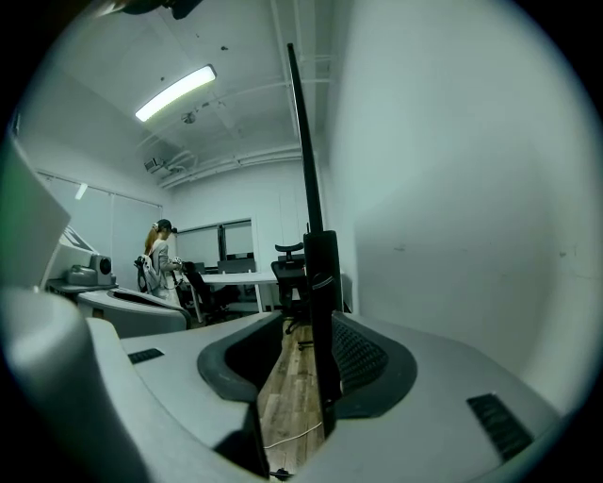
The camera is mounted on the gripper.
Operator: How far is the point at (184, 185) from where the picture was taken (metres)? Leave out the unit.
Robot: 2.78
Operator: Estimate the distance that separates the point at (404, 311) and the point at (184, 185). (Unit: metres) Leave out the unit.
Robot: 4.49
Operator: How far is the point at (257, 275) away from the point at (289, 203) (metres)? Leave out the unit.
Robot: 1.41
Operator: Say how far the point at (307, 219) is from the point at (227, 187). (Unit: metres) Leave out the unit.
Robot: 1.83
Operator: With the point at (404, 311) as zero, what's the depth of the point at (227, 187) (metres)? Leave out the unit.
Robot: 1.98
Operator: So how much further back is the point at (289, 203) than the point at (257, 275), then (metres)? Leave out the unit.
Robot: 0.39
Operator: What distance separates the point at (191, 192) from the camera (metres)? Leave out the unit.
Robot: 2.75
